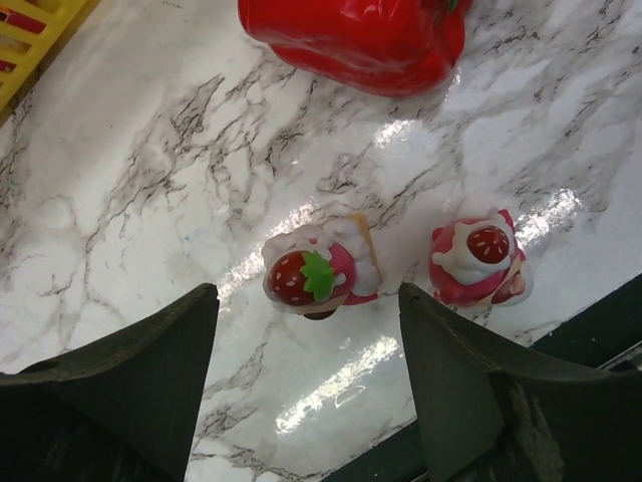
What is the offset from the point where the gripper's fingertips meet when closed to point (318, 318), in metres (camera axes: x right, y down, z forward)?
(0.004, 0.013, 0.023)

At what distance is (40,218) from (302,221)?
6.76 inches

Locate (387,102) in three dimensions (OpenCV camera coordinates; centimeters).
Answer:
(3.1, -6.8, 19.1)

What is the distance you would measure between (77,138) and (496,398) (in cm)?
25.8

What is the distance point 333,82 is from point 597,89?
11.9 cm

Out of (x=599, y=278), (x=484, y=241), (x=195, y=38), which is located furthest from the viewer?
(x=195, y=38)

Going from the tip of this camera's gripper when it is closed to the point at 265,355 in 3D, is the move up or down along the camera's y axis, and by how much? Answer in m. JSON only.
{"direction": "down", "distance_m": 0.044}

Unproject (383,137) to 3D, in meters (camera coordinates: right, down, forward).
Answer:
(0.030, -0.052, 0.194)

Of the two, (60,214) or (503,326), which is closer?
(503,326)

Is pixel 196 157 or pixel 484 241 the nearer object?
pixel 484 241

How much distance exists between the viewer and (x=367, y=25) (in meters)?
0.128

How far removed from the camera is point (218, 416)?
234 mm

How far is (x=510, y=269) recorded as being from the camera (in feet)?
0.471

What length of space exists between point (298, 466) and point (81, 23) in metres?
0.283

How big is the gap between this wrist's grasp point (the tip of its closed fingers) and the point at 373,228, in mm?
66

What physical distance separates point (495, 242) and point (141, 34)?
0.213 metres

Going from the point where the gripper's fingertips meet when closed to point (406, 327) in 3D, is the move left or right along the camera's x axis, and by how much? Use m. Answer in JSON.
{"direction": "right", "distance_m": 0.035}

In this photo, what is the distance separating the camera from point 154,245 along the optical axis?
0.230 m

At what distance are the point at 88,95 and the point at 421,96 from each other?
0.621 feet

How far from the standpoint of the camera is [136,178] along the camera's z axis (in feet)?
0.745

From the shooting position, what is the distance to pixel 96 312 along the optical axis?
0.245m

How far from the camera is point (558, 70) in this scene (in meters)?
0.174

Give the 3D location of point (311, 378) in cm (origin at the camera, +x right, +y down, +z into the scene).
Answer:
(-0.7, 7.5, 21.8)

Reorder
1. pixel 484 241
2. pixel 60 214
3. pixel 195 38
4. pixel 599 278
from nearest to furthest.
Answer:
pixel 484 241 → pixel 599 278 → pixel 195 38 → pixel 60 214

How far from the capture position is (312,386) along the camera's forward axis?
21.8 cm

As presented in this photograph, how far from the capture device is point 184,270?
227 millimetres

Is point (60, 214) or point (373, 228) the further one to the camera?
point (60, 214)
